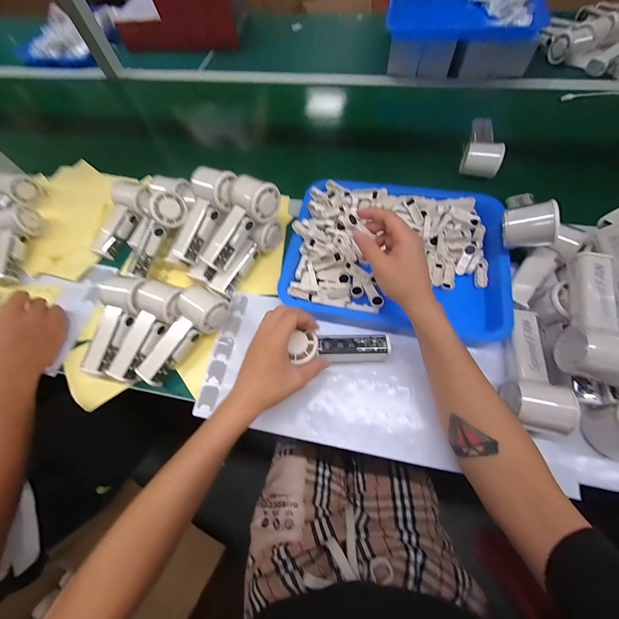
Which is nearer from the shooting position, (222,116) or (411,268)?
(411,268)

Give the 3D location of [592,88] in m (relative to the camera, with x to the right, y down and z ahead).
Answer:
(0.653, -0.509, 0.642)

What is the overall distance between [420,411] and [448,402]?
0.060 m

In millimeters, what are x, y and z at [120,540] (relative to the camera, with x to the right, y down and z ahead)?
(-158, 193, 233)

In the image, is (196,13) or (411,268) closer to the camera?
(411,268)

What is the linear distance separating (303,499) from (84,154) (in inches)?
49.54

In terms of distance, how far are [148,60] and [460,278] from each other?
1194 millimetres

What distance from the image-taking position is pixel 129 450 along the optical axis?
2.359ft

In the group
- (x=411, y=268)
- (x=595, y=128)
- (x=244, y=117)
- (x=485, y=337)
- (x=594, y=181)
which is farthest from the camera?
(x=244, y=117)

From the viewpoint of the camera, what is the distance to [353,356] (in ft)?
1.287

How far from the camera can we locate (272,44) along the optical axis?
0.900 m

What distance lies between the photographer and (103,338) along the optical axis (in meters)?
0.429

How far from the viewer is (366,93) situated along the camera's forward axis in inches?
27.79

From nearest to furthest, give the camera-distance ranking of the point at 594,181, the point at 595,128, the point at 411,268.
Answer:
the point at 411,268, the point at 595,128, the point at 594,181

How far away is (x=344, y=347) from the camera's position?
37.0 centimetres

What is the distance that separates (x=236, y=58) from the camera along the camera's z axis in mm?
896

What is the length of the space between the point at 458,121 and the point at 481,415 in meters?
0.674

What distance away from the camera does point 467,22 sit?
649 millimetres

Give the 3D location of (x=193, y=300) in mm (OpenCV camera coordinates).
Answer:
(-170, -14, 409)

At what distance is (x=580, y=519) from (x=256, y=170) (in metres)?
1.110

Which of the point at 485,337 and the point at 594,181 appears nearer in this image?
the point at 485,337

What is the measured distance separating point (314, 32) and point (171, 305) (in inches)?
41.18

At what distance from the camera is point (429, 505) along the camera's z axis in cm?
48.0
